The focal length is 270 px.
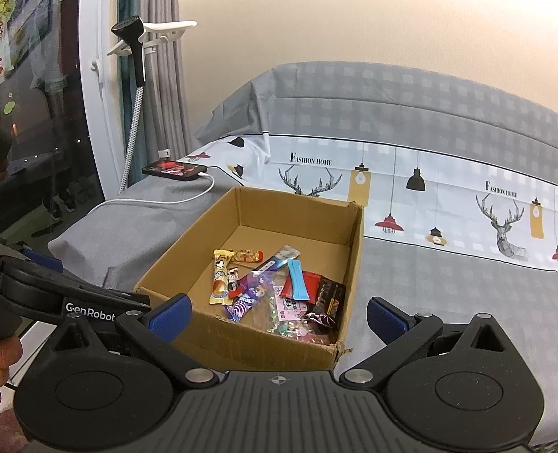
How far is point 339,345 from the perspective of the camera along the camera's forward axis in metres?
0.253

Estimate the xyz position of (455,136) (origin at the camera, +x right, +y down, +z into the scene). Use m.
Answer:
(0.510, -0.264, 0.630)

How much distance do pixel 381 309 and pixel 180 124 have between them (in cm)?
118.4

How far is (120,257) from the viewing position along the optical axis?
0.365 meters

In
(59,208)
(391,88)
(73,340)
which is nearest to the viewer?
(73,340)

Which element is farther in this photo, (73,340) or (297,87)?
(297,87)

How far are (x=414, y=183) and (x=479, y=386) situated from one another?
0.744 metres

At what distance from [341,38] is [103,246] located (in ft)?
3.023

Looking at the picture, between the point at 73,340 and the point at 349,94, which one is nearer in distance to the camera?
the point at 73,340

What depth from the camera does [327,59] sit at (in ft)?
2.639

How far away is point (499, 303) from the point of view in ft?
1.347

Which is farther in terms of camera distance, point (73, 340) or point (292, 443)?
point (73, 340)

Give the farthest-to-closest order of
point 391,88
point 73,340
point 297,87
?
point 297,87, point 391,88, point 73,340

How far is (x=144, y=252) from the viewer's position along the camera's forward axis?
401 mm

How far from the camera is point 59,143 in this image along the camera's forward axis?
1035 millimetres

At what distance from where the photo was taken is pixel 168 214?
18.42 inches

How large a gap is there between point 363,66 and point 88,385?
870 millimetres

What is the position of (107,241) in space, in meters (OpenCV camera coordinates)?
(-0.276, 0.022, 0.371)

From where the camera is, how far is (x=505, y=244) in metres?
0.560

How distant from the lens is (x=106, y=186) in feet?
3.479

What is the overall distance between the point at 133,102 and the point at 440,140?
102.7 centimetres

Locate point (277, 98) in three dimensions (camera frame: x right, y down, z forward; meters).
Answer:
(-0.007, -0.401, 0.782)

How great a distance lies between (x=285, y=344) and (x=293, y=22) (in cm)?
99.9
